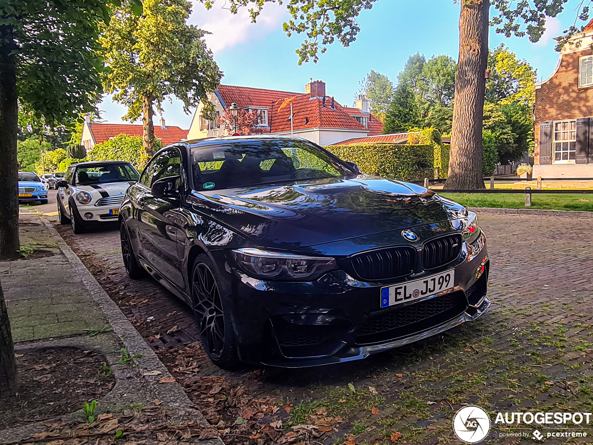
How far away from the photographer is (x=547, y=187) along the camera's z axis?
64.6 ft

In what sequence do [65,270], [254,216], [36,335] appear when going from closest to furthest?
[254,216], [36,335], [65,270]

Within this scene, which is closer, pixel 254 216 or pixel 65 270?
pixel 254 216

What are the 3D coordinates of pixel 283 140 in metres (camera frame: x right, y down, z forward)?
(-0.14, -0.87, 5.12)

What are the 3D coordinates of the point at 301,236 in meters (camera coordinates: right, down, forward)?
(0.03, 0.09, 3.02)

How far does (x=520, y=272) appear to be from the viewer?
5719 mm

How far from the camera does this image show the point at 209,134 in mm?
48312

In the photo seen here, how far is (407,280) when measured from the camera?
10.1ft

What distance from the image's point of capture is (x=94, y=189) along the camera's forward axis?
11453 mm

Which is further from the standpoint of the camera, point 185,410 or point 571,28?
point 571,28

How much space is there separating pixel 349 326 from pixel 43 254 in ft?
23.9

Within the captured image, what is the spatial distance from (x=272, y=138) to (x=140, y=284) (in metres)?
2.76

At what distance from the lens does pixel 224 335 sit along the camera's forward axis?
3.29 meters

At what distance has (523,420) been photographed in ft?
8.48

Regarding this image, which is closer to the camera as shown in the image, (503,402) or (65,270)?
(503,402)

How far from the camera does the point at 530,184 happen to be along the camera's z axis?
20438 millimetres

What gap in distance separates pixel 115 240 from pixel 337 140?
32.1m

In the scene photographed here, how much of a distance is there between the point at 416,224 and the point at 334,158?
2.10 meters

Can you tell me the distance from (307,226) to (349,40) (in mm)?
17477

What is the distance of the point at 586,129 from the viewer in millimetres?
23750

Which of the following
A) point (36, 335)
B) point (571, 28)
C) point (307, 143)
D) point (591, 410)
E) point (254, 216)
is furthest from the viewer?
point (571, 28)

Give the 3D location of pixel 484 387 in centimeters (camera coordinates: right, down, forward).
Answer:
(115, 101, 295)

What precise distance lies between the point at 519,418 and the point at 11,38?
301 inches
